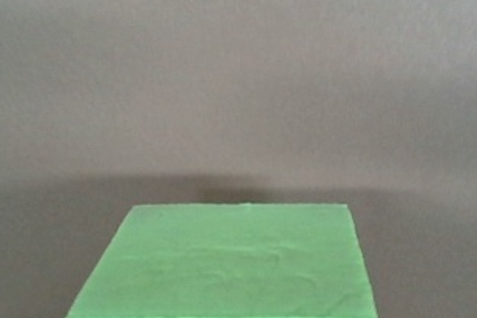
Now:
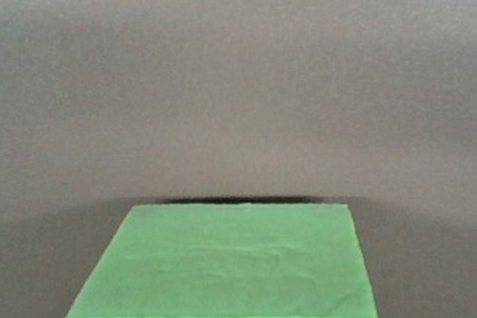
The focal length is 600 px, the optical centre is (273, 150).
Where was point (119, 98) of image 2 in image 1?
[200, 194]
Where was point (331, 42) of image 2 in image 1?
[370, 162]
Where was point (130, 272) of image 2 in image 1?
moved
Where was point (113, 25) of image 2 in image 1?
[202, 138]
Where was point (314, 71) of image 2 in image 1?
[355, 183]
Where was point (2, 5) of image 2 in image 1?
[115, 117]
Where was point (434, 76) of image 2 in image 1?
[446, 192]
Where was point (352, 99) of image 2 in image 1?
[382, 206]
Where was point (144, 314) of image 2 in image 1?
moved
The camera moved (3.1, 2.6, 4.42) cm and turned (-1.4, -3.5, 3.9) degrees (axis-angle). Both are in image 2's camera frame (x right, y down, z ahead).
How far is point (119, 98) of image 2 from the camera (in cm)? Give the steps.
In image 1: (200, 194)
Lens distortion: small
With the camera's turn undone = (200, 194) rotated by (1.4, 3.5, -3.9) degrees = (240, 183)
Parallax in x = 240 - 119 = 121 px
Pixels from centre = 240 - 273 = -33 px
Depth = (focal length * move right - pixels from centre * move ahead) / parallax = (600 * 3.1 - (-33) * 4.42) / 121 = (1860 - (-145.86)) / 121 = 2005.86 / 121 = 16.6 cm
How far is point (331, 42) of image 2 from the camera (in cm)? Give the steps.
In image 1: (370, 162)
Lens distortion: small
With the camera's turn undone = (370, 162) rotated by (1.4, 3.5, -3.9) degrees = (408, 139)
Parallax in y = 139 - 42 = 97 px
Pixels from centre = 139 - 150 = -11 px
Depth = (focal length * move down - pixels from centre * move ahead) / parallax = (600 * 2.6 - (-11) * 4.42) / 97 = (1560 - (-48.62)) / 97 = 1608.62 / 97 = 16.6 cm
